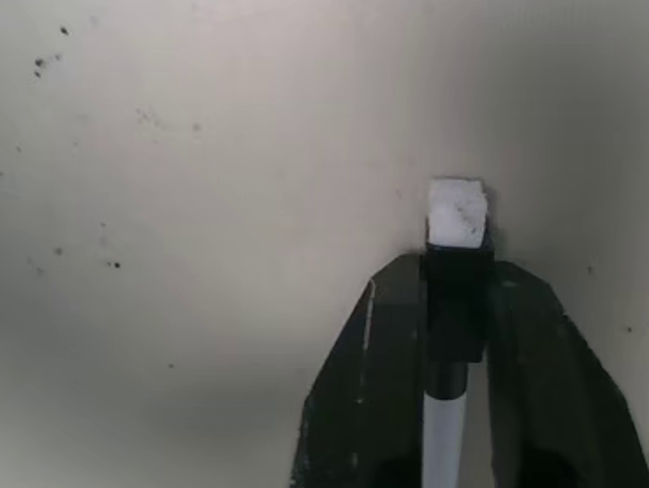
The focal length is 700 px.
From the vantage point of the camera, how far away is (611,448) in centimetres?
7.8

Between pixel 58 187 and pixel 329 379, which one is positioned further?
pixel 58 187

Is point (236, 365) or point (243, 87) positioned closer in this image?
point (243, 87)

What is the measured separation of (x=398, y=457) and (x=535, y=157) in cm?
5.3

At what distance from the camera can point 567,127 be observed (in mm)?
104

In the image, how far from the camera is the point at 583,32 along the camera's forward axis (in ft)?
0.32

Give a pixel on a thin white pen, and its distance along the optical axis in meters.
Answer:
(454, 282), 0.114 meters

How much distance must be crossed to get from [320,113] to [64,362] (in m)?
0.07

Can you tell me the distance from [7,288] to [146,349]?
2.8 cm

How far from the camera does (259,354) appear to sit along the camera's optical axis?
0.438 feet

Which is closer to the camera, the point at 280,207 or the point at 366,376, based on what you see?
the point at 366,376

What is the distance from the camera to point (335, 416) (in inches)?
3.34

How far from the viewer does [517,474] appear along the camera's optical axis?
0.08 metres

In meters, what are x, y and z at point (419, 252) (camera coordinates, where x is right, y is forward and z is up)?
(0.016, 0.117, -0.001)

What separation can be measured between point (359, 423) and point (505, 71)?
5.5 centimetres

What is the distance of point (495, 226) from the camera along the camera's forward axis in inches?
4.46

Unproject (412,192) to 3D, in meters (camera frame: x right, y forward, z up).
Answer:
(0.014, 0.113, 0.008)

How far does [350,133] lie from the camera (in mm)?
109
